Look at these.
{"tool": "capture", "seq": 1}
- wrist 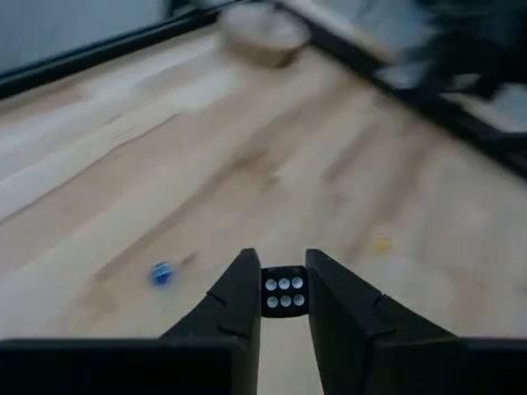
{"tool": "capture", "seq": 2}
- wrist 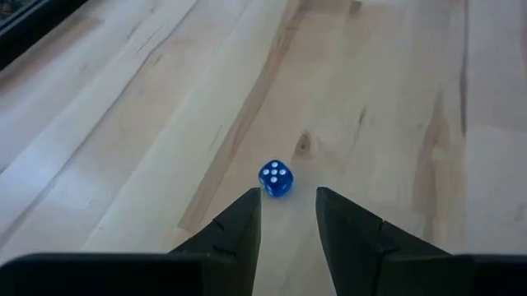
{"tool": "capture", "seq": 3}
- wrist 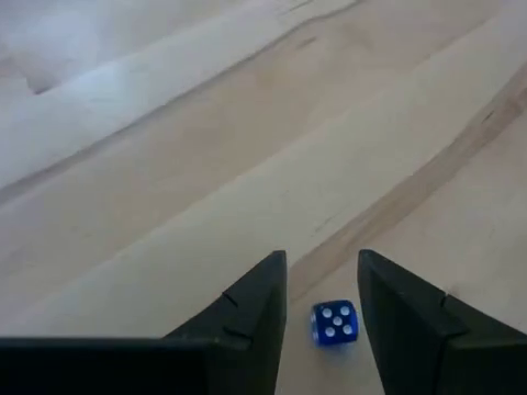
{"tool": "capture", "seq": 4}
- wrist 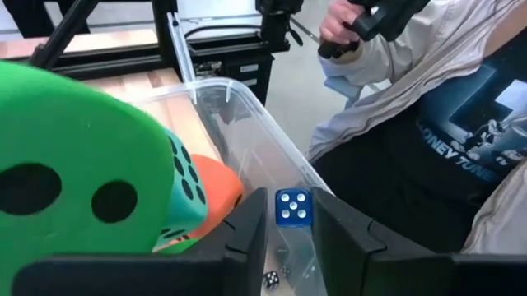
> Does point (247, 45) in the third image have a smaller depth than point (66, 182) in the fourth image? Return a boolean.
False
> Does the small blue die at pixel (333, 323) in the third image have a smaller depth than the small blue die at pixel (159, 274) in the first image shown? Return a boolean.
True
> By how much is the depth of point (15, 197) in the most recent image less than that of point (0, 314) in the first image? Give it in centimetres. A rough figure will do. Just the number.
17
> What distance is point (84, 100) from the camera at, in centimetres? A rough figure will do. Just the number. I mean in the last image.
10
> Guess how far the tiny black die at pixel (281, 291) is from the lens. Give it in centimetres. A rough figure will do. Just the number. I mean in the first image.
10
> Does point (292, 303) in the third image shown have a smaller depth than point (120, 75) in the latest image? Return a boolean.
True
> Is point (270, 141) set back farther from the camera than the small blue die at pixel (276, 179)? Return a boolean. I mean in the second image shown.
True
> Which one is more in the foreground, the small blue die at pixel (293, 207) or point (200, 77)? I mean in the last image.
small blue die at pixel (293, 207)
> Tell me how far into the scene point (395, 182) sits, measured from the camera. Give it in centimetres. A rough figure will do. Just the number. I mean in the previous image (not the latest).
15
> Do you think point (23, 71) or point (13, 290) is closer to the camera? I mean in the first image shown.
point (13, 290)
